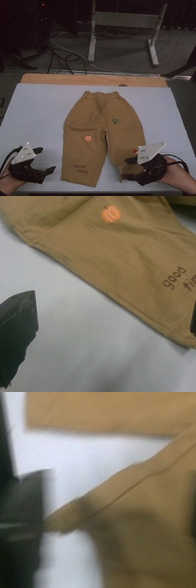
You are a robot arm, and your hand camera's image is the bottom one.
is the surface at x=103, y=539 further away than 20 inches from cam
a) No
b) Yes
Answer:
a
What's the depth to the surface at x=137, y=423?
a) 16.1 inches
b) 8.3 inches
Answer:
b
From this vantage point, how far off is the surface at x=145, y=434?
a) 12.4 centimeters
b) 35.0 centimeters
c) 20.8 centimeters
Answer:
c
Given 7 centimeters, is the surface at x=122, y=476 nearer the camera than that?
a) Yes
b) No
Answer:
b
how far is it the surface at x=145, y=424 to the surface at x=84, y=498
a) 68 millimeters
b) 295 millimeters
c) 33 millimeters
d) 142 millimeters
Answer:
a
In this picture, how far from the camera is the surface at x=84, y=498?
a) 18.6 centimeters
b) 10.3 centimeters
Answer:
a
